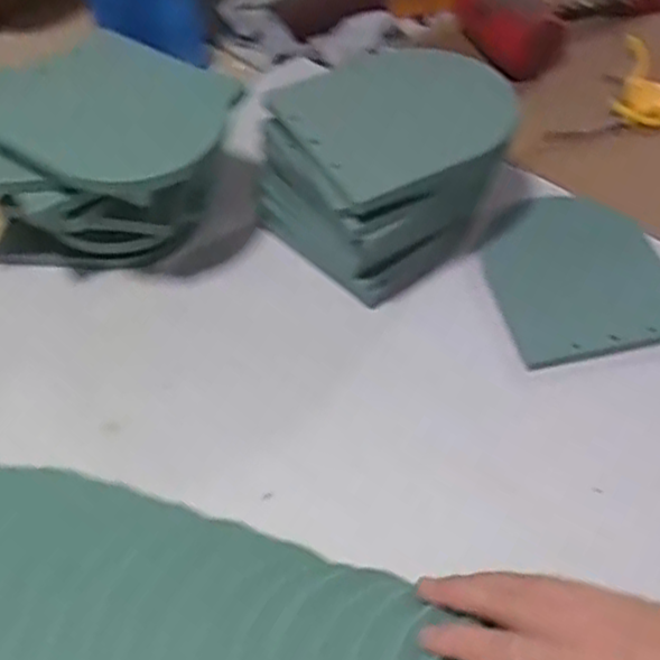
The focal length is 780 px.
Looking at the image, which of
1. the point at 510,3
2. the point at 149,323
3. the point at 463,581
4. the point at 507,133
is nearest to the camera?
the point at 463,581

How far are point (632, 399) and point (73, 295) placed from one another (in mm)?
467

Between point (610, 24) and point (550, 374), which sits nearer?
point (550, 374)

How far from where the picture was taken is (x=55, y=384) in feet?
2.045

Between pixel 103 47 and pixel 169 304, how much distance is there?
8.69 inches

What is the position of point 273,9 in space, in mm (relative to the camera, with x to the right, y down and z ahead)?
(-66, -378, 937)

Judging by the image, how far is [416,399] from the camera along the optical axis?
1.978 ft

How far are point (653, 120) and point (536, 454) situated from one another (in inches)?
17.45

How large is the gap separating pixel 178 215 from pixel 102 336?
0.119 m

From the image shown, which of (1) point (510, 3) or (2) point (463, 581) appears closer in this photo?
(2) point (463, 581)

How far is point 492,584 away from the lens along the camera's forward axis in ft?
1.333

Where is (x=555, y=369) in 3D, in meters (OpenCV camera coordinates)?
(0.179, 0.031, 0.616)

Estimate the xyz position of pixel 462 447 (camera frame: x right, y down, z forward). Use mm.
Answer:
(100, 89, 586)

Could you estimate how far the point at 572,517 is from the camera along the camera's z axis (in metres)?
0.567

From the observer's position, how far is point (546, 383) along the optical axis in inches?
24.10

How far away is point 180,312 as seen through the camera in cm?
65.8

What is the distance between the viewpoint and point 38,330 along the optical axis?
656 mm

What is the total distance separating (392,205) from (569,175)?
0.442m

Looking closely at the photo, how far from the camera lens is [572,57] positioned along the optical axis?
3.030ft

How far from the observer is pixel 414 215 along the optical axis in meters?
0.588

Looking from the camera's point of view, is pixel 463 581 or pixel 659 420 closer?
pixel 463 581

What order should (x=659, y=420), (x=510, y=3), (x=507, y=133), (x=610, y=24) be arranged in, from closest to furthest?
1. (x=659, y=420)
2. (x=507, y=133)
3. (x=510, y=3)
4. (x=610, y=24)

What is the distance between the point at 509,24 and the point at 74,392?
2.094 ft
